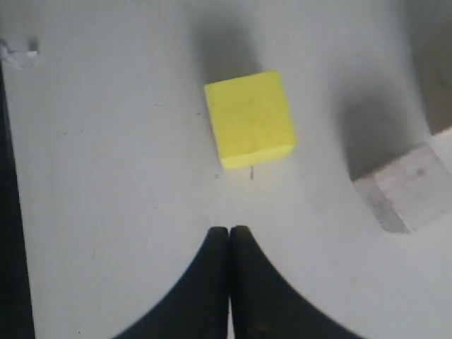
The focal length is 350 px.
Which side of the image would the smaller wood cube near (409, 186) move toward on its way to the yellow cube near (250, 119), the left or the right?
left
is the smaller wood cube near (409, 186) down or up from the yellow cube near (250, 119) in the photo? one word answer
down
